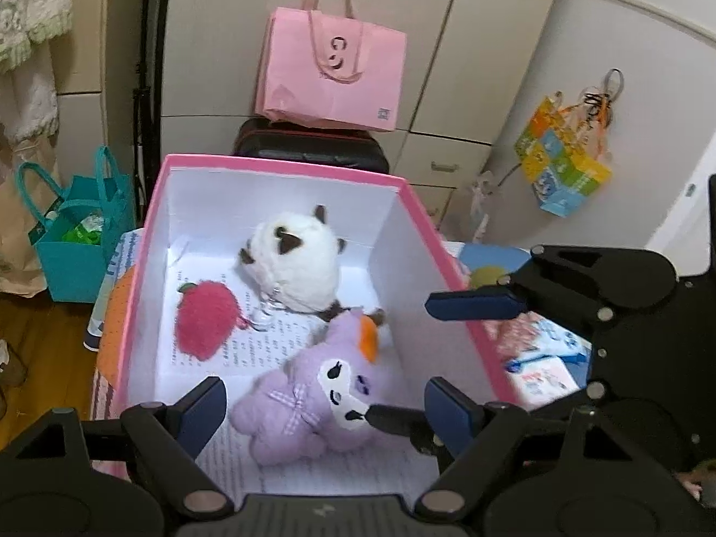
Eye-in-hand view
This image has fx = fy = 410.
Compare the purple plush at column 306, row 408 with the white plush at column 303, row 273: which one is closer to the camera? The purple plush
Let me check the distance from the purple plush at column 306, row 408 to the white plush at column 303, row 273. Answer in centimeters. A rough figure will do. About 11 centimetres
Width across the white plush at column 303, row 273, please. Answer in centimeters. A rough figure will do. About 7 centimetres
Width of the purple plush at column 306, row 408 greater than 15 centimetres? Nope
